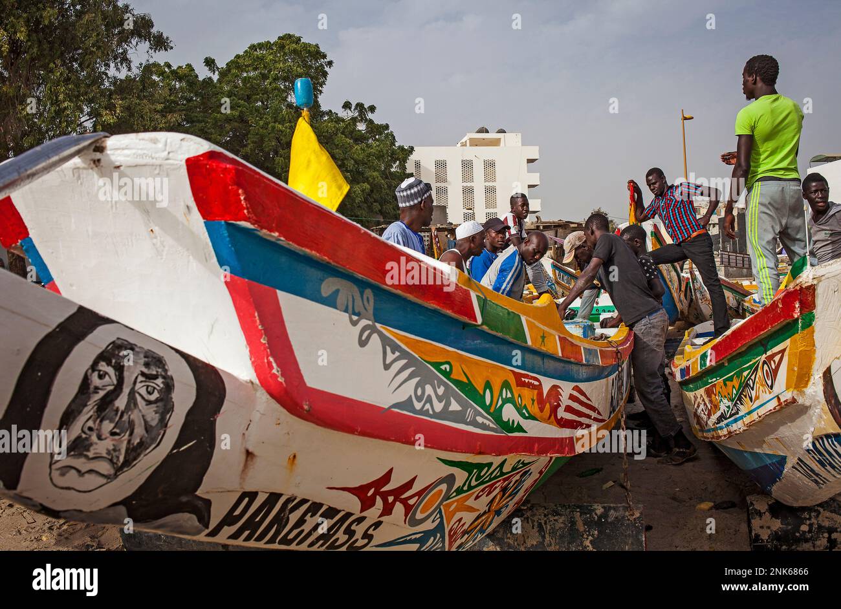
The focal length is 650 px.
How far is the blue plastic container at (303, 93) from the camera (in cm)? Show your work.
Opposite edges: (303, 77), (304, 109)
Physical span ≈ 24.4 cm
Apparent span = √((304 - 303)² + (109 - 77)²) = 32 px
Depth = focal length × physical span / apparent span = 650 × 24.4 / 32 = 495.6 cm
